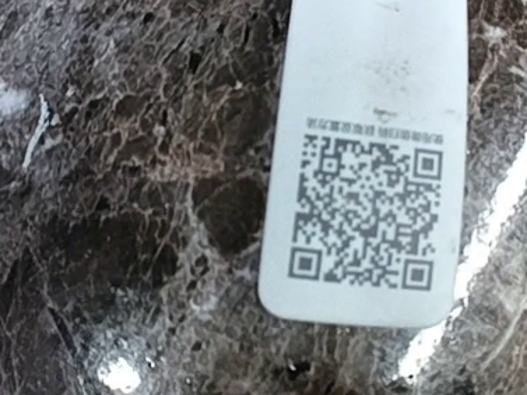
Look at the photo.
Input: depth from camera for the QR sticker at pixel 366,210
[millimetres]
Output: Roughly 82 millimetres from the viewpoint.
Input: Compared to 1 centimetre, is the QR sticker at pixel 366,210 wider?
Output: yes
